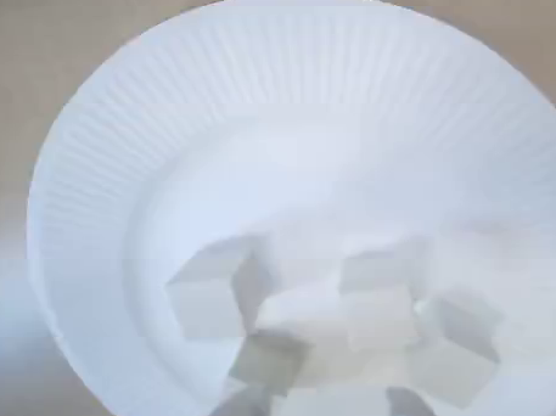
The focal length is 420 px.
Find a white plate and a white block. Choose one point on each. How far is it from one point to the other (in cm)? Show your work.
White plate: at (336, 123), depth ~ 12.6 cm
White block: at (220, 290), depth ~ 12.7 cm
Offset in the image plane ~ 6.1 cm
Depth offset = 12.7 - 12.6 = 0.1 cm
Straight-line distance = sqrt(offset in the image plane**2 + depth offset**2) = sqrt(6.1**2 + 0.1**2) = 6.1 cm
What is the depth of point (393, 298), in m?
0.122
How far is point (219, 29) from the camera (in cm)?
11.6
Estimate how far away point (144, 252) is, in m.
0.150
